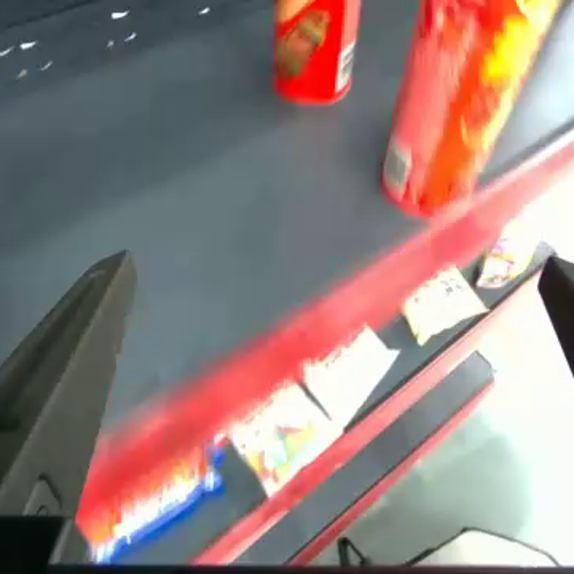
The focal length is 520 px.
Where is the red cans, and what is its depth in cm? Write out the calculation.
Pixel: (471, 96)
Edge pixels: (407, 72), (506, 117)
Size in pixels = √((506 - 407)² + (117 - 72)²) = 109 px
True size ≈ 6.4 cm
Distance = focal length · true size / size in pixels = 520 · 6.4 / 109 = 30.5 cm
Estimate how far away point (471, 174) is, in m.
0.338
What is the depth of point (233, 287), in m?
0.308
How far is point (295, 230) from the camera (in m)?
0.336
